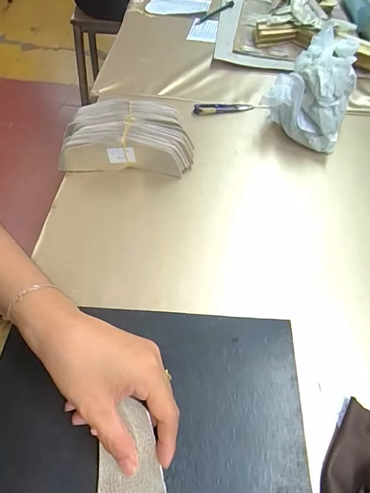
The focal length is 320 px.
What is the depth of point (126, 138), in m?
0.430
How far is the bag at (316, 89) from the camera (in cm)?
50.1
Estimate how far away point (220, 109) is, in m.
0.534
